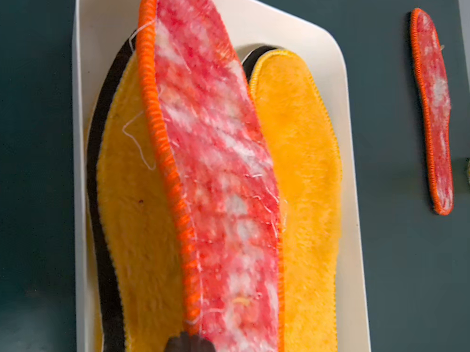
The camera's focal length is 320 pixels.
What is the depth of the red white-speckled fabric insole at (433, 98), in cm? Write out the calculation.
Real size ≈ 23.1 cm
Endpoints: (423, 11), (448, 213)
Size in pixels = √((448 − 423)² + (213 − 11)²) = 204 px
Distance = focal length × real size ÷ size in pixels = 320 × 23.1 ÷ 204 = 36.2 cm
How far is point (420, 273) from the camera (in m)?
0.338
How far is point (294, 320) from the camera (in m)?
0.188
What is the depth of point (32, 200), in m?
0.142
